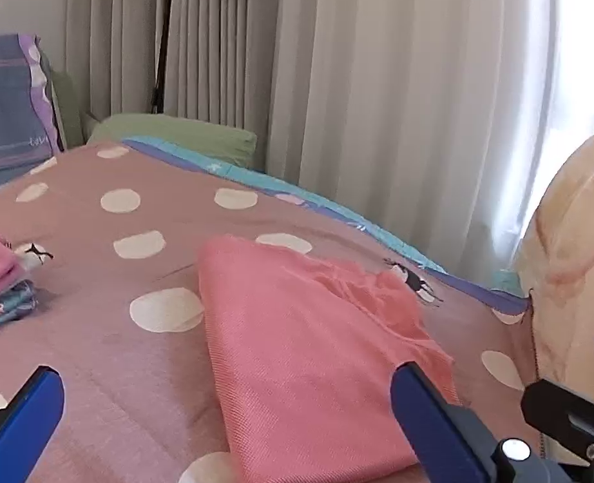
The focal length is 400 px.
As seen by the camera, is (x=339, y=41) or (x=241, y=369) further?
(x=339, y=41)

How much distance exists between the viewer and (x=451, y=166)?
2.930 ft

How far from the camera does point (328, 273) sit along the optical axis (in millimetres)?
426

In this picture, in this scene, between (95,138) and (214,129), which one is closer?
(214,129)

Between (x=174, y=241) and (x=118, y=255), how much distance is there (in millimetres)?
78

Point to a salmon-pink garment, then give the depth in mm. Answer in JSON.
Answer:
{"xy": [312, 370], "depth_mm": 285}

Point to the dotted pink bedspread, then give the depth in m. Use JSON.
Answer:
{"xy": [118, 416], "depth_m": 0.236}

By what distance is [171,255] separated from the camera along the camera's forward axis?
46.9 centimetres

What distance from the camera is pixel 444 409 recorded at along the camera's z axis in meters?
0.084

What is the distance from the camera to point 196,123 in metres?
0.928

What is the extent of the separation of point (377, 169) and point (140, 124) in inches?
24.89

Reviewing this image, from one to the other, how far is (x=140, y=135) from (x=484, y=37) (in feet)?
2.857

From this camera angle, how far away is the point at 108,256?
18.33 inches

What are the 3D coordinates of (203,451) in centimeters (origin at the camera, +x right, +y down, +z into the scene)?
(-5.7, 13.8, 22.8)

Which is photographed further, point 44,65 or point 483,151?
point 44,65

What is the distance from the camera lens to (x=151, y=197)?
63.5 centimetres

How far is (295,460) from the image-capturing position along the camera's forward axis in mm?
214

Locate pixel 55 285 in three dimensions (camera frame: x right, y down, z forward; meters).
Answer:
(-0.265, 0.048, 0.376)

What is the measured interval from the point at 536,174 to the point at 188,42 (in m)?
0.990
